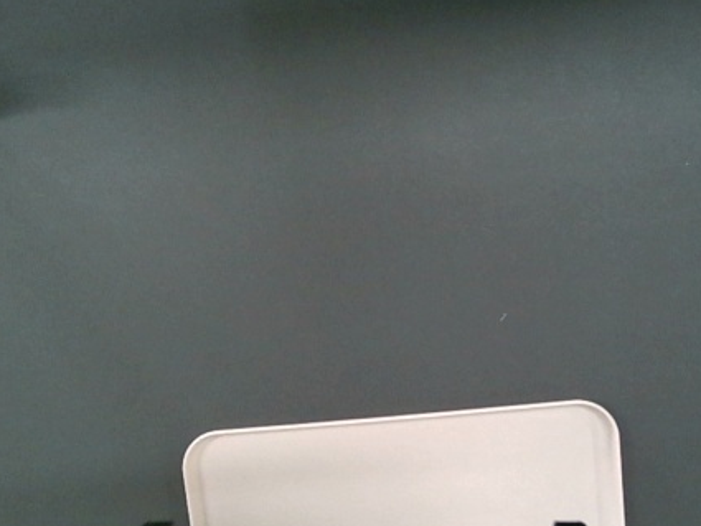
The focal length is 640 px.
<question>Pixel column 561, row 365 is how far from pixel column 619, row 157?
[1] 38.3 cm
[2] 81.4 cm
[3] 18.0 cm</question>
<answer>3</answer>
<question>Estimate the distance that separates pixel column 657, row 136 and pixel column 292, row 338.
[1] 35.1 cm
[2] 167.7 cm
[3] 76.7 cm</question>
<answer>1</answer>
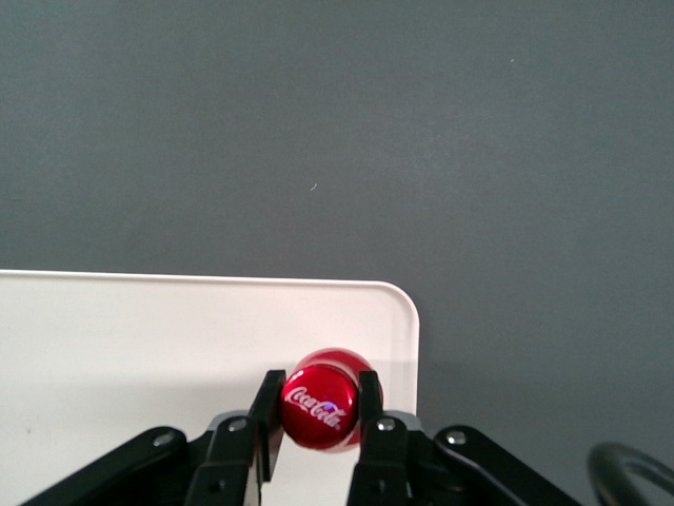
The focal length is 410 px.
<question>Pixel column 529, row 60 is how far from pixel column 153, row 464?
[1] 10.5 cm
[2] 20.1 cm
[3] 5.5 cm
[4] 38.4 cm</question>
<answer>4</answer>
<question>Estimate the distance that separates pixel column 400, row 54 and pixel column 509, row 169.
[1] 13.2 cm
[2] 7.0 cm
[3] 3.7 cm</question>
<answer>1</answer>
